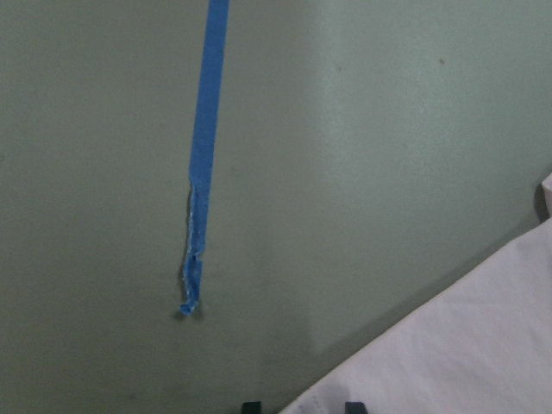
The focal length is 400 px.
### What depth does the camera see point (86, 293) at?
(1) 661 mm
(2) 157 mm
(3) 322 mm
(2) 157 mm

### How far is point (379, 316) from where the picture was taken?
(1) 175 mm
(2) 344 mm
(1) 175 mm

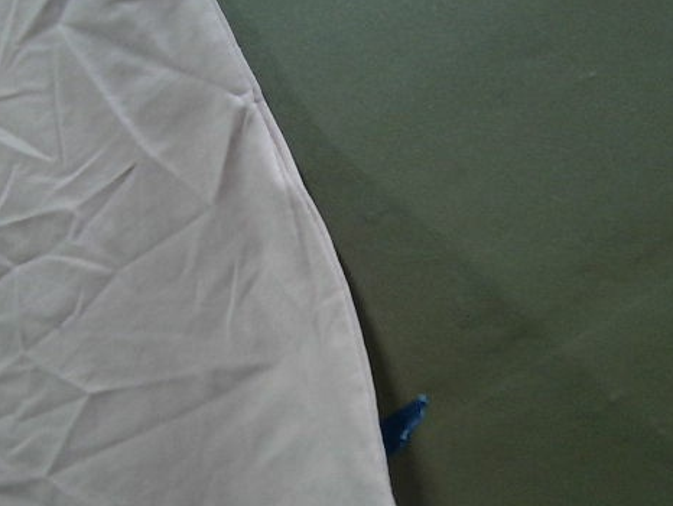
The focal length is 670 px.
### What depth does the camera see point (509, 460) at?
(1) 193 mm
(2) 863 mm
(3) 1825 mm
(4) 408 mm
(1) 193 mm

### How far is point (360, 81) from where the picture was taken?
(1) 207 mm
(2) 328 mm
(3) 520 mm
(1) 207 mm

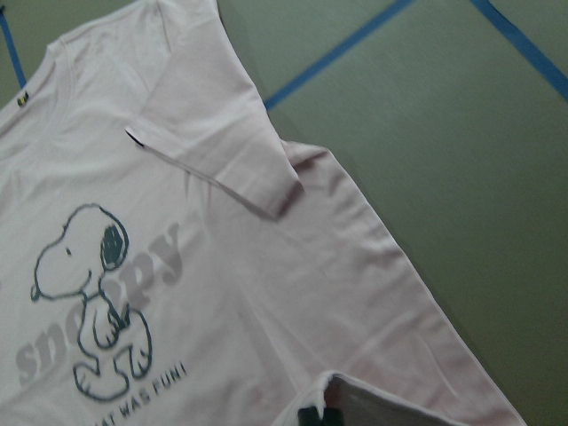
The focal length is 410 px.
### What depth does the camera see point (392, 356) at?
(1) 66 mm
(2) 134 mm
(3) 545 mm
(4) 270 mm
(4) 270 mm

### How far is point (10, 405) from where the picture was taken?
(1) 372 mm
(2) 663 mm
(3) 209 mm
(4) 117 mm
(1) 372 mm

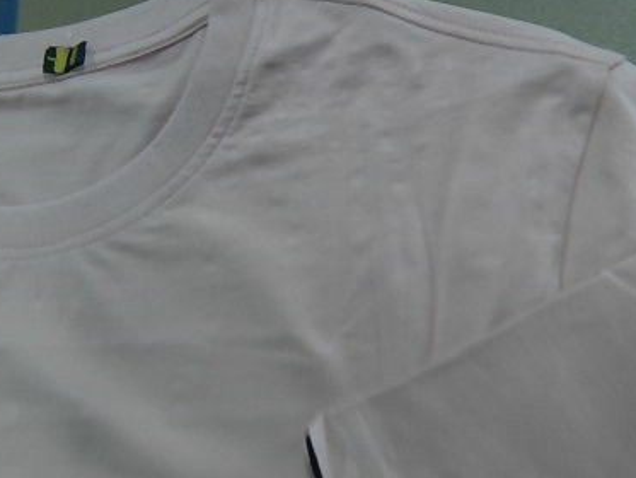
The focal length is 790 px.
### What depth does the camera see point (28, 180) at?
(1) 452 mm
(2) 289 mm
(2) 289 mm

### How far is point (558, 62) from where the picture was taken?
(1) 541 mm
(2) 248 mm
(2) 248 mm

